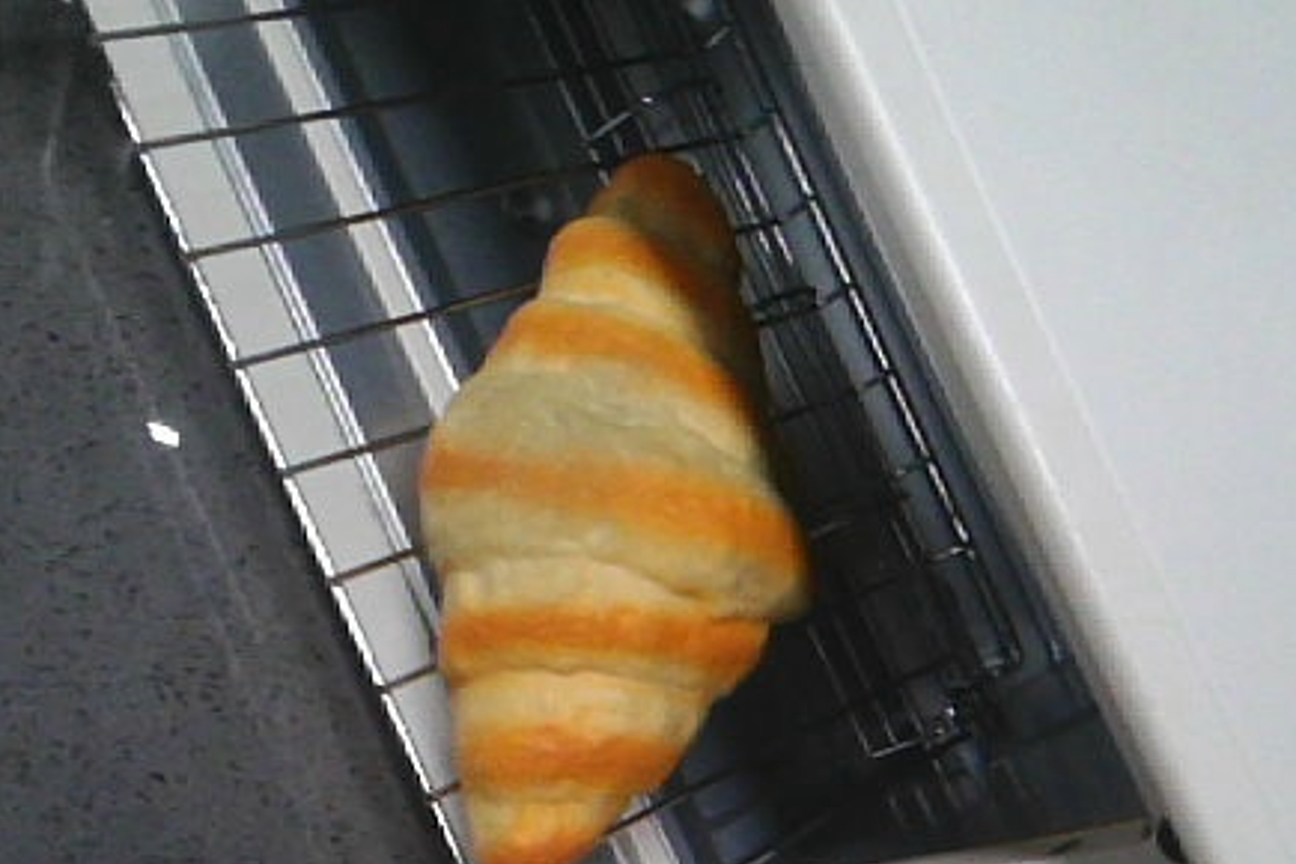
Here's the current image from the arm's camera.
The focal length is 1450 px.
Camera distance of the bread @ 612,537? The distance between the lens and the bread @ 612,537 is 0.267m.
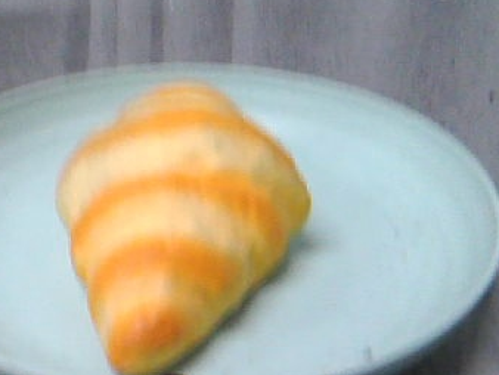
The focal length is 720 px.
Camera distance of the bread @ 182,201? The distance between the lens and the bread @ 182,201 is 0.211m.
